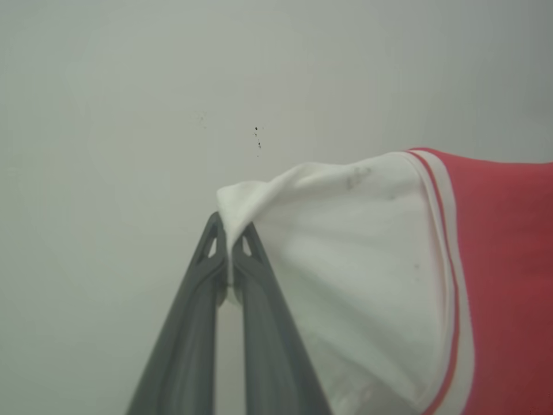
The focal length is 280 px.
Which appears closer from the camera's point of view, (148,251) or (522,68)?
(148,251)

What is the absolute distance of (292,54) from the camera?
49.2 cm

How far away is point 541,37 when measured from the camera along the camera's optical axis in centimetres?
65.6

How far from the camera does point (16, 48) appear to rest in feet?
1.088

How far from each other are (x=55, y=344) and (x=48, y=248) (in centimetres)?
15.1

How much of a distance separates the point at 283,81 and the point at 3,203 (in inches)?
18.99

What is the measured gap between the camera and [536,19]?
25.20 inches

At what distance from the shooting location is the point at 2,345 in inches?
14.59

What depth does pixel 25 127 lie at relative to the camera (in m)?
0.358

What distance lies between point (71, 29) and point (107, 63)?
0.067m

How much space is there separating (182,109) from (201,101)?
33mm

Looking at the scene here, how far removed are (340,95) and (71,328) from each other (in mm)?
599

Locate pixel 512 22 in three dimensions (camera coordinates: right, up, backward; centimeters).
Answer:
(51.7, 40.4, -62.8)

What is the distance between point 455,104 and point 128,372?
0.783 meters

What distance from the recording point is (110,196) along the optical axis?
0.406m

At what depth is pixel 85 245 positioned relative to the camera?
0.399 m

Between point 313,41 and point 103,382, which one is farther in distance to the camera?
point 313,41

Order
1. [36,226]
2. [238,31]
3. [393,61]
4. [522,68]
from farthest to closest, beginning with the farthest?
[522,68] → [393,61] → [238,31] → [36,226]

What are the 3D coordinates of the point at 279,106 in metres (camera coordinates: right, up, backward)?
(0.005, 0.177, -0.491)

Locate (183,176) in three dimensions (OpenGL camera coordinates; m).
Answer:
(-0.149, 0.050, -0.441)

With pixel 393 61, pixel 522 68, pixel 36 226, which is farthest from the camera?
pixel 522 68

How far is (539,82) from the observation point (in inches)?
26.00

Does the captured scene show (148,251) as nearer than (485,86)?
Yes
